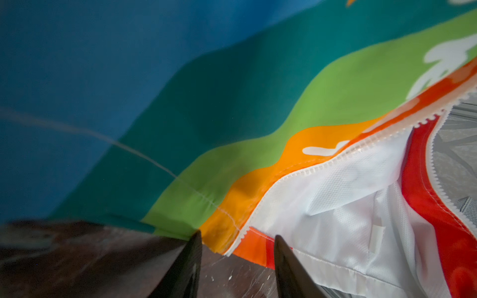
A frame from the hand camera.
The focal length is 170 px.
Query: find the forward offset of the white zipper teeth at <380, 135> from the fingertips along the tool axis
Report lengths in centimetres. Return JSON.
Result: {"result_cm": 3.4}
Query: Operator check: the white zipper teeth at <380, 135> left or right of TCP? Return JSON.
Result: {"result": "right"}
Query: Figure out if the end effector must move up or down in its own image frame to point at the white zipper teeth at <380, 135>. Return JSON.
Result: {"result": "up"}
